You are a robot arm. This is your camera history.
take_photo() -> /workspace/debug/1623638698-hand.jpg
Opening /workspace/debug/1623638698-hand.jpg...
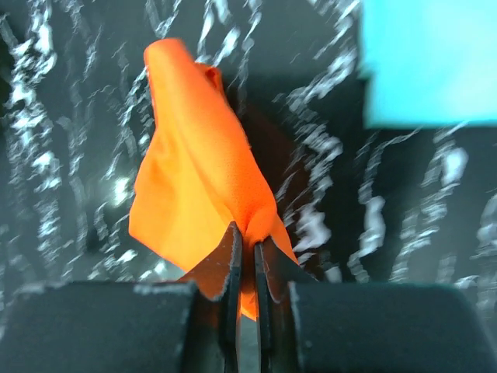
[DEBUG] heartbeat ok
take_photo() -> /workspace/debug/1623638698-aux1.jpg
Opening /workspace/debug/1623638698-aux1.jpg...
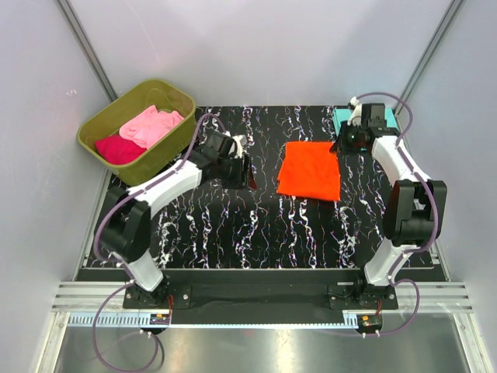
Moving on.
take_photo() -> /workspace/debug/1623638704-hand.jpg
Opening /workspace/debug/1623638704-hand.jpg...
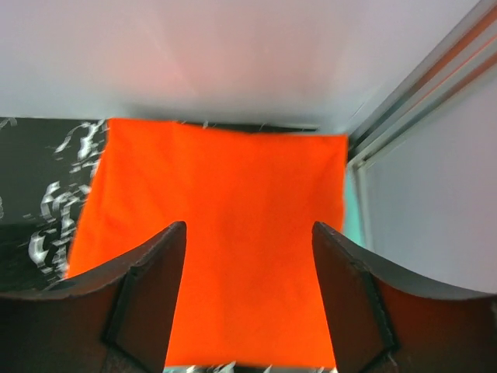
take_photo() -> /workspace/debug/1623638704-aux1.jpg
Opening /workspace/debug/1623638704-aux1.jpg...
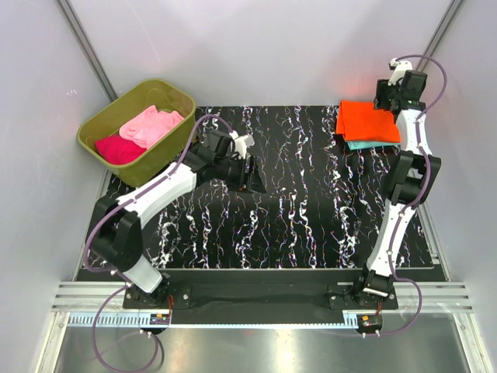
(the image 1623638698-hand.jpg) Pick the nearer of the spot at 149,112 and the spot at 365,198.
The spot at 365,198 is closer to the camera.
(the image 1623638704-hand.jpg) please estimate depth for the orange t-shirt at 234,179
279 mm or so.
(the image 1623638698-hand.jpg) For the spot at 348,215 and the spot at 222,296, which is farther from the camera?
The spot at 348,215 is deeper.
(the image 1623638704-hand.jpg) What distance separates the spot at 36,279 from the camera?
About 278 mm from the camera.
